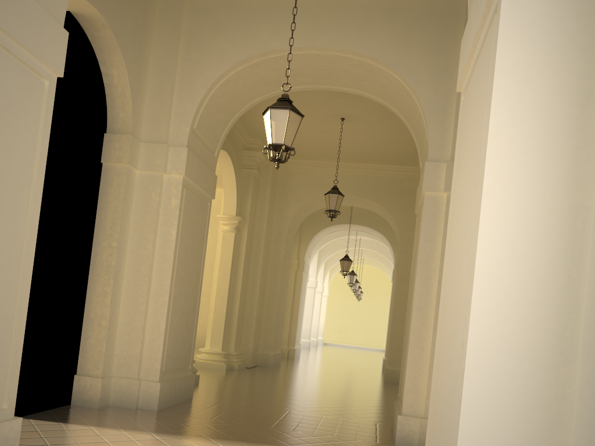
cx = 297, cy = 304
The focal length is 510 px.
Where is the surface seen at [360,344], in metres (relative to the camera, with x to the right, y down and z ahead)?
(5.13, 3.30, 41.40)

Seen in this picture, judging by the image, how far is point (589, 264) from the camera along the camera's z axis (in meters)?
2.58

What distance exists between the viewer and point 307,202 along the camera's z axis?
16134mm

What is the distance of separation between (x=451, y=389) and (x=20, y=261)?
3744 mm

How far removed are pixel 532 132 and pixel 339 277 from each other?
39989mm

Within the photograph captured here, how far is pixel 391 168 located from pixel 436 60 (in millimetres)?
8423

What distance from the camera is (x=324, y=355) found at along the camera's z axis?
24.8 metres

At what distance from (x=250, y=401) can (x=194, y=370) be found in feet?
6.84

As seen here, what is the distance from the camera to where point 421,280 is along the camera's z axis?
7.13m

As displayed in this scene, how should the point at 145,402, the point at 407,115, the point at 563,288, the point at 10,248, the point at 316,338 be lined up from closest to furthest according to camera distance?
the point at 563,288
the point at 10,248
the point at 145,402
the point at 407,115
the point at 316,338

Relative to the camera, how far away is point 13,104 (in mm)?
4189

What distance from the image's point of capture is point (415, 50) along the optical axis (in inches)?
287

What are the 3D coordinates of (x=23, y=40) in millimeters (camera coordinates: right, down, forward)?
(-2247, -2165, 4174)

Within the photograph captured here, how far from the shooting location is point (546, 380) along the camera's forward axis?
2.61 m

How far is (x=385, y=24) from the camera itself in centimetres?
739

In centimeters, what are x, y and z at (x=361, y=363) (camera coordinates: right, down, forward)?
(278, 259, 2207)

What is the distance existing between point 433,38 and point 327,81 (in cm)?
194

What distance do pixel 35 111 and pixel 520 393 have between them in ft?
14.6

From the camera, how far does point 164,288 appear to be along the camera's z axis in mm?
7700

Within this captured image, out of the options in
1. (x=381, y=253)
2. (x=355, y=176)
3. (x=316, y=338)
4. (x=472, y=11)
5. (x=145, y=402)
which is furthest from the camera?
(x=316, y=338)

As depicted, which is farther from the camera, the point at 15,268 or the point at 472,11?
the point at 15,268

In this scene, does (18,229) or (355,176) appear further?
(355,176)
